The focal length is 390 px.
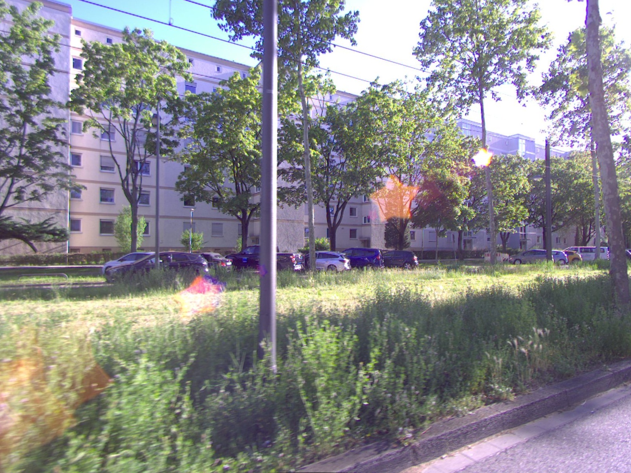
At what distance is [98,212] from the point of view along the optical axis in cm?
3487

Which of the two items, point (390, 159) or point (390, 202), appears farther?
point (390, 202)

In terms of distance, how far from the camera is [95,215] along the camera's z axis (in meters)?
34.8

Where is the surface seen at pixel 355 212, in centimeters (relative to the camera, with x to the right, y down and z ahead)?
(525, -302, 5047)

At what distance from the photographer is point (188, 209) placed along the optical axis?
39096 mm

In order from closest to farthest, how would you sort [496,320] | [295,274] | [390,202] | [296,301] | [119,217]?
1. [496,320]
2. [296,301]
3. [295,274]
4. [119,217]
5. [390,202]

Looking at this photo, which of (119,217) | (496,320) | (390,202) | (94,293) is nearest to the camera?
(496,320)

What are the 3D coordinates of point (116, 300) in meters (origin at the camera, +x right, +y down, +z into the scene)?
(-4.86, 1.50, 9.52)

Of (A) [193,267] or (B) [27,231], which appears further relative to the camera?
(B) [27,231]

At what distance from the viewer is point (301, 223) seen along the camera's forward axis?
43938 millimetres

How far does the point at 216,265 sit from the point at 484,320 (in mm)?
10972

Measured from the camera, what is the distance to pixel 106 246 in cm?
3525

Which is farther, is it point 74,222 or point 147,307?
point 74,222

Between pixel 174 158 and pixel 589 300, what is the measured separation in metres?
31.7

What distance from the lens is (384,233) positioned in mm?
48182

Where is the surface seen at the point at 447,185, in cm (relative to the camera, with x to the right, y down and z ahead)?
(1107, -411, 3267)

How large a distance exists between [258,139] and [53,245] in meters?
35.2

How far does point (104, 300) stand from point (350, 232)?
41477mm

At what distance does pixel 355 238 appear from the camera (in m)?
50.2

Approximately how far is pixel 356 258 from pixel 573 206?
3486 cm

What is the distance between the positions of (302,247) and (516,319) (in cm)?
3378

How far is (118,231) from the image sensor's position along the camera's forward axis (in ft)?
107

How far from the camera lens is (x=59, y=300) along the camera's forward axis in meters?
9.59
